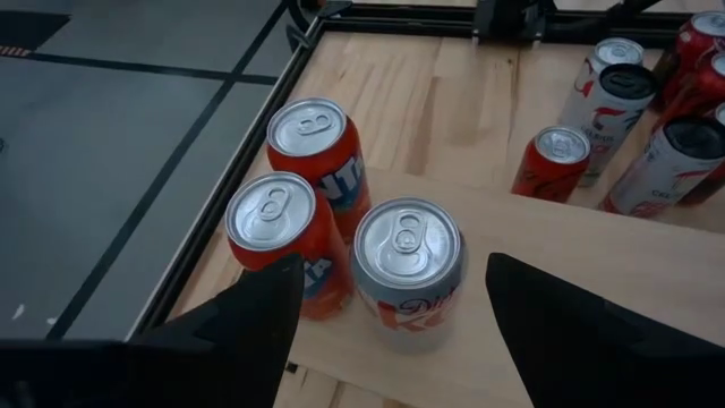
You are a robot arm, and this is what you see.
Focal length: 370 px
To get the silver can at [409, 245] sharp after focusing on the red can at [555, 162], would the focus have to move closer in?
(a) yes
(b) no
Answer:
a
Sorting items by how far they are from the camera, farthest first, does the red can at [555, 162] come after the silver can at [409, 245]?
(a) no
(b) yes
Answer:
a
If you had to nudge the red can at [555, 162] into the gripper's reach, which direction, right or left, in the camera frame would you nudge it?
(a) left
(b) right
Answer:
a
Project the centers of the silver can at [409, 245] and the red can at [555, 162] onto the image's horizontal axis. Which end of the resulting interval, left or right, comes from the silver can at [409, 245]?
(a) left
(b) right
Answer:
a
